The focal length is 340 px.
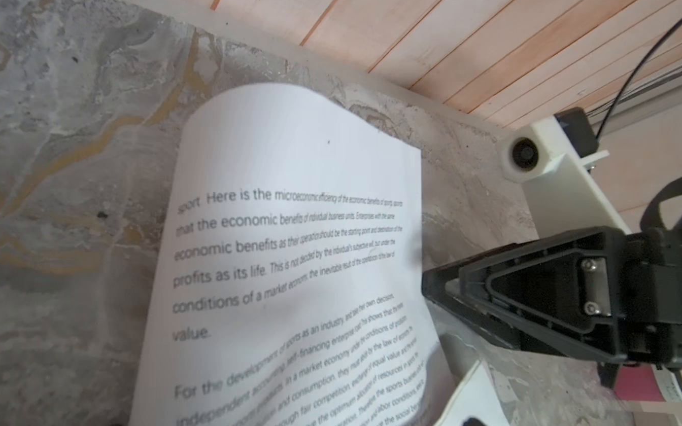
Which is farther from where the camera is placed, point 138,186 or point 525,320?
point 525,320

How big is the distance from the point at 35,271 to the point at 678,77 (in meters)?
0.745

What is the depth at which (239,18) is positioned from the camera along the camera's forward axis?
8.38 inches

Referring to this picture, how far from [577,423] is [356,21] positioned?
1.276ft

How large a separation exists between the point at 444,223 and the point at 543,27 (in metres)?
0.206

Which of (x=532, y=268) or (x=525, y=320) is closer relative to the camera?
(x=525, y=320)

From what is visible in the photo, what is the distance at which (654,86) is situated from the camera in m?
0.576

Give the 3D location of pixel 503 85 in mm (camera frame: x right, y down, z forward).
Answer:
(176, -131, 428)

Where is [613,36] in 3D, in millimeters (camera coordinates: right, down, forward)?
(276, -168, 417)

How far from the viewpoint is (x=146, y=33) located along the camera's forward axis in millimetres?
137

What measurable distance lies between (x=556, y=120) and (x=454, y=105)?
0.634ft

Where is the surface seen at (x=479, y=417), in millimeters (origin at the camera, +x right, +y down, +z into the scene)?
(83, 117, 212)

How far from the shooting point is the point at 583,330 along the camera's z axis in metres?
0.190

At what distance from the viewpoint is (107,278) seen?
97mm

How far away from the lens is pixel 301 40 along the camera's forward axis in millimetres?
249

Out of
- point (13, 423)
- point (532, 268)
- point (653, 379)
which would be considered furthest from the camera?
point (653, 379)

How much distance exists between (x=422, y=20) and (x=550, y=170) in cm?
13.7

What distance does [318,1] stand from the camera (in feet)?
0.742

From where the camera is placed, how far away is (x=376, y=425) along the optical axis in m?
0.155

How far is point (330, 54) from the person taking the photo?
0.272 m

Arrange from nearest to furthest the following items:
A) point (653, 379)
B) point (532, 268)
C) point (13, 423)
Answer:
point (13, 423) < point (532, 268) < point (653, 379)

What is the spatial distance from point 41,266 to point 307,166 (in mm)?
103

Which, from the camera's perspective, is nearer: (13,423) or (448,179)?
(13,423)
